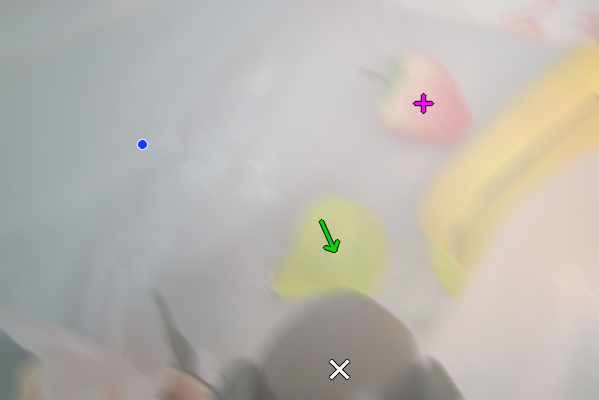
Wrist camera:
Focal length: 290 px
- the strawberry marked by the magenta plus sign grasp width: 6.1 centimetres
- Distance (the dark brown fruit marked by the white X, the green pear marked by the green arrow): 10.4 centimetres
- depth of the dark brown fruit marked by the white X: 8.2 centimetres
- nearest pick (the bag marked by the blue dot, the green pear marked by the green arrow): The green pear
